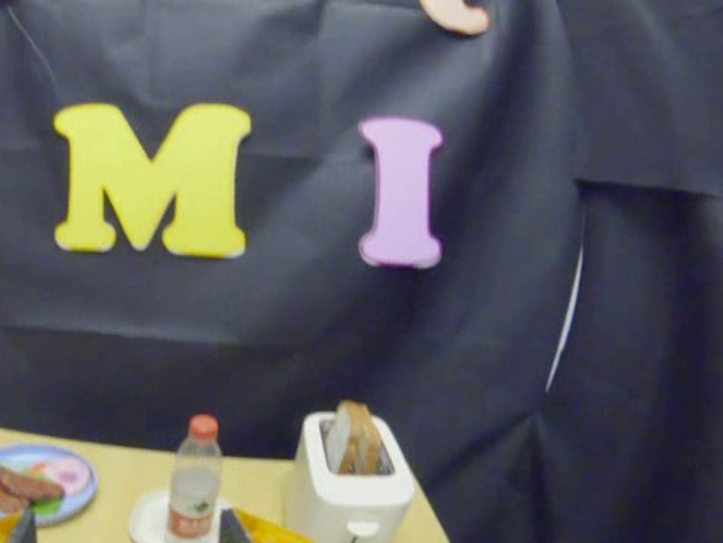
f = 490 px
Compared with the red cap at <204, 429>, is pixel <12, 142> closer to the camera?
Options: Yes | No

No

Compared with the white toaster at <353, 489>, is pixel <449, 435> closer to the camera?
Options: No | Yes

No

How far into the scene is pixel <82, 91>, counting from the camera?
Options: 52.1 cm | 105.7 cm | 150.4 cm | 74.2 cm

74.2 cm

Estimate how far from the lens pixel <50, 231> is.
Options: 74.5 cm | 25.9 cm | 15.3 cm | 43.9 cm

74.5 cm

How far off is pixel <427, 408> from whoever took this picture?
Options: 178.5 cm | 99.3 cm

99.3 cm

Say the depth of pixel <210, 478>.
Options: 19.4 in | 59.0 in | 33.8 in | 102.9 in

19.4 in

